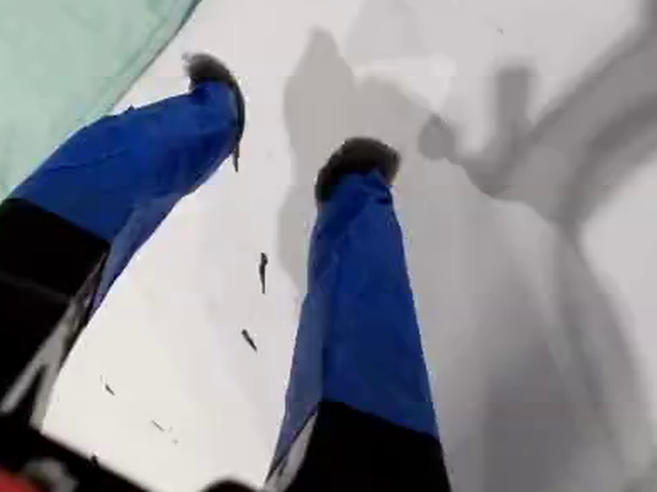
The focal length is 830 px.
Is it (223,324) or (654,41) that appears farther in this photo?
(223,324)

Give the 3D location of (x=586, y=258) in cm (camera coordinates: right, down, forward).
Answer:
(5.0, 0.2, 16.0)

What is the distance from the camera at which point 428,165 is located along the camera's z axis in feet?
0.577

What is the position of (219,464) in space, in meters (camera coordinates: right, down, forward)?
(-0.029, 0.058, 0.223)

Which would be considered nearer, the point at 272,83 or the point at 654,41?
the point at 654,41

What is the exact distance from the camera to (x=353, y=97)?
184mm

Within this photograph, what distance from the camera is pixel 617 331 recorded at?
159 mm

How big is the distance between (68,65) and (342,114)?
3.63 inches

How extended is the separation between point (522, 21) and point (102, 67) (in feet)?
0.389

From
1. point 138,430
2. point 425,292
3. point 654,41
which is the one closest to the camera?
point 654,41

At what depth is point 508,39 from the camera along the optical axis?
0.162 m

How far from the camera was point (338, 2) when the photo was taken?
182mm

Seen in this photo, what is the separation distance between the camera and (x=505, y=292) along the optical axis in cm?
17.1

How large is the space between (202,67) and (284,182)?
37mm

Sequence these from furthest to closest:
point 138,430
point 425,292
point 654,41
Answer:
point 138,430, point 425,292, point 654,41

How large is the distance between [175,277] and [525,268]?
0.097 metres

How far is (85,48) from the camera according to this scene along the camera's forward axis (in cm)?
22.9

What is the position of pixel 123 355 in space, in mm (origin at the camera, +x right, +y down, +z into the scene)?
(-59, 31, 238)

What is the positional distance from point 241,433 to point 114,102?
95 millimetres

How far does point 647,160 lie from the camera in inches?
5.96

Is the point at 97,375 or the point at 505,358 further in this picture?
the point at 97,375

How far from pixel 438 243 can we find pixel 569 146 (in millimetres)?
34

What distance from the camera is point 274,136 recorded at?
0.647 ft
